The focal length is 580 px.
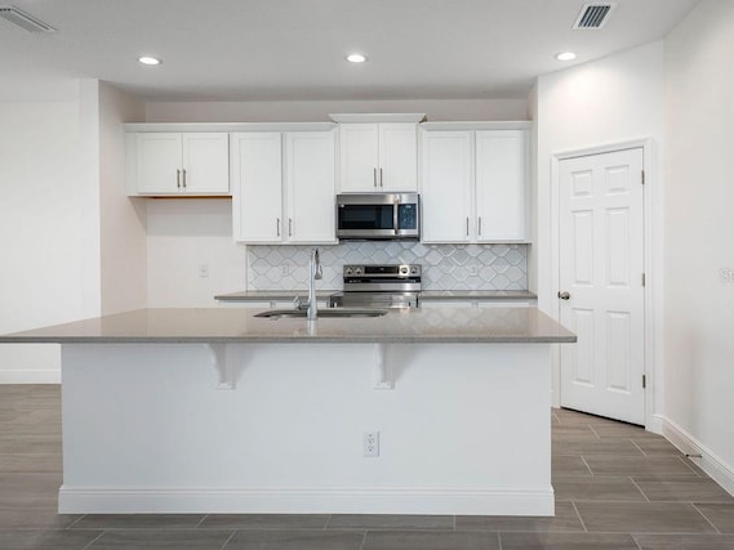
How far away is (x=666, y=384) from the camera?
376 centimetres

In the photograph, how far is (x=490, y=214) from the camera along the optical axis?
15.9ft

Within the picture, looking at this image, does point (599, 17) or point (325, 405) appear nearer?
point (325, 405)

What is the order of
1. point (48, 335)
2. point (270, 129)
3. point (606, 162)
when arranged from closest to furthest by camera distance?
point (48, 335) < point (606, 162) < point (270, 129)

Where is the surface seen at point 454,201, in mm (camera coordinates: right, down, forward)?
(741, -620, 4884)

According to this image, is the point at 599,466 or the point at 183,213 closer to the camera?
the point at 599,466

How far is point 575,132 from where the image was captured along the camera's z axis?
430cm

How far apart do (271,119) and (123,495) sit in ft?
11.8

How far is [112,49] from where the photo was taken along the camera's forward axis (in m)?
4.02

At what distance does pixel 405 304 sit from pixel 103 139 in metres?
2.80

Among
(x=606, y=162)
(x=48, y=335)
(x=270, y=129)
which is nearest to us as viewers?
(x=48, y=335)

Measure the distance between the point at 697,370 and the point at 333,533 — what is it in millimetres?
2261

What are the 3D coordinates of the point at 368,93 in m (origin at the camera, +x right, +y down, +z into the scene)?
(0.01, -1.57, 5.04)

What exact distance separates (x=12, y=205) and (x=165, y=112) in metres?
1.64

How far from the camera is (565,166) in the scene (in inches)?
171

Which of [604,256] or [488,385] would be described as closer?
[488,385]

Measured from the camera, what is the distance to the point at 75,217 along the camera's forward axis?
5.41 meters

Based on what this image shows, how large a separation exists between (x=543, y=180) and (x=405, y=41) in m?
1.53

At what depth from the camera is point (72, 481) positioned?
8.89 ft

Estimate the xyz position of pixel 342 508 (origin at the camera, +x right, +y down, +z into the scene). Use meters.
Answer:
(-0.11, 1.05, 2.62)

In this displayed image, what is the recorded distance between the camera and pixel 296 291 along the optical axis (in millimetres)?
5168

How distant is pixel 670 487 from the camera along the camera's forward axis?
2890 mm

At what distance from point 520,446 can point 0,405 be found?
422 centimetres
